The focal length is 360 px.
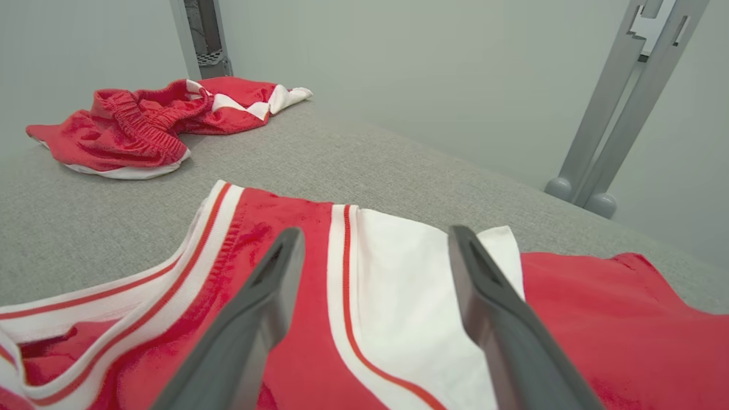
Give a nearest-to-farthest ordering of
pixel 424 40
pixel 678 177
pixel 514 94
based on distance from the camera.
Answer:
pixel 678 177 → pixel 514 94 → pixel 424 40

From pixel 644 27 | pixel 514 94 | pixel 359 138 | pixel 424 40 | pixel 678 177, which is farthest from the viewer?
pixel 424 40

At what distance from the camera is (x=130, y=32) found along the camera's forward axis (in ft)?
2.372

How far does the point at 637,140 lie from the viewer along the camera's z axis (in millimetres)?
512

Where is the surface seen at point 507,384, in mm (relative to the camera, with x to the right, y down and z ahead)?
(26, 33, 65)

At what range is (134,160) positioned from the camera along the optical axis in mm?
315

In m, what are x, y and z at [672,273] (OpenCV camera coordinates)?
(0.233, 0.052, 0.268)

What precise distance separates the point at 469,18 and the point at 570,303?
531 mm

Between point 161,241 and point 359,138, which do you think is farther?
point 359,138

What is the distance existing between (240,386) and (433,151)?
37.8cm

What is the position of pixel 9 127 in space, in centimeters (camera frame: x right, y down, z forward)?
(-66.1, -14.5, 64.6)

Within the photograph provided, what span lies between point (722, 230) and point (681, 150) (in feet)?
0.421

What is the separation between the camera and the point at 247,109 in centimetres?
42.8

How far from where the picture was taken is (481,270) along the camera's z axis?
0.089 meters

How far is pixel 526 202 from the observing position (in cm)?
33.3

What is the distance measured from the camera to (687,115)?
46.3 cm

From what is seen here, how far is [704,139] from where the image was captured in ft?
1.513

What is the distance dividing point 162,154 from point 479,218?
276mm

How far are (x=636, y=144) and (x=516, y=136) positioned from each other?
171 mm

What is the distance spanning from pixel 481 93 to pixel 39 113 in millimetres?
827

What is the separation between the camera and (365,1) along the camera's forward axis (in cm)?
69.2

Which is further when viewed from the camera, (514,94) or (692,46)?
(514,94)

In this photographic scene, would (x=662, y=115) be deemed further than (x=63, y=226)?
Yes
